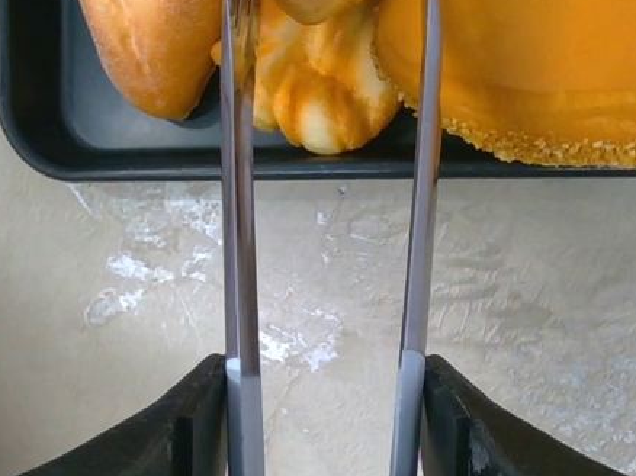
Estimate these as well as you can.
Q: Distance of the black tray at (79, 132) from the gripper fingertips?
a. 29.0cm
b. 19.4cm
A: b
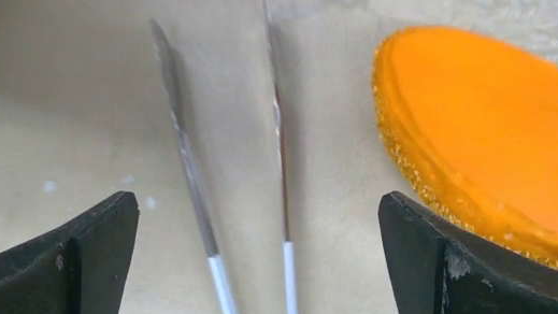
Q: Distance of the orange seeded bread from the gripper fingertips?
a. 24.1cm
b. 14.1cm
A: b
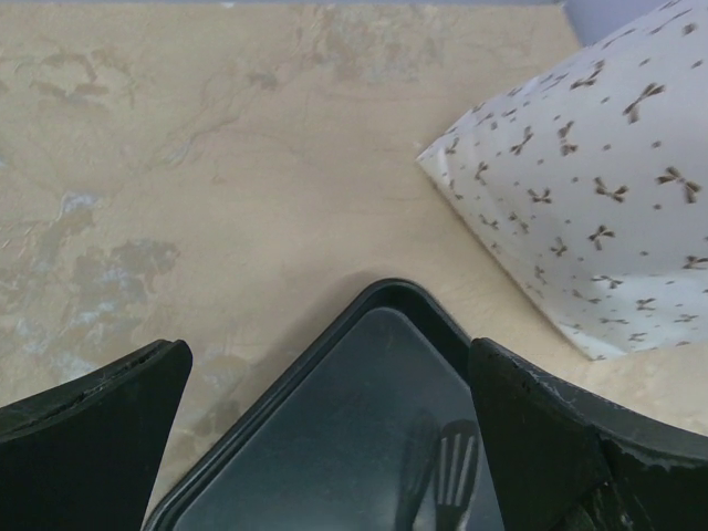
Q: Distance of the black tray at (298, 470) from the gripper fingertips?
a. 17.7cm
b. 10.6cm
A: a
